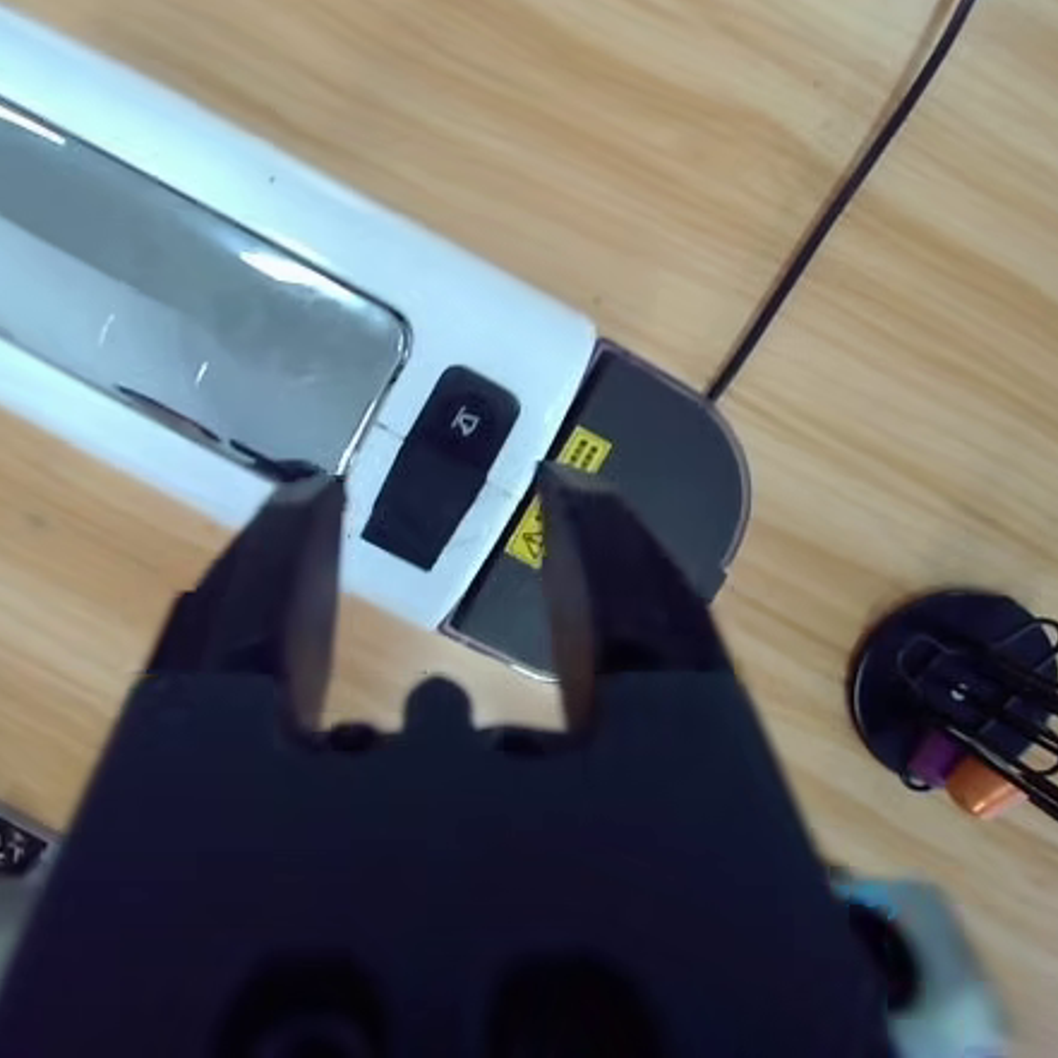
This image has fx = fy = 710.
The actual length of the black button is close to 4.7 centimeters.
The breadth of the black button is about 2.1 centimeters.
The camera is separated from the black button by 16.6 centimeters.
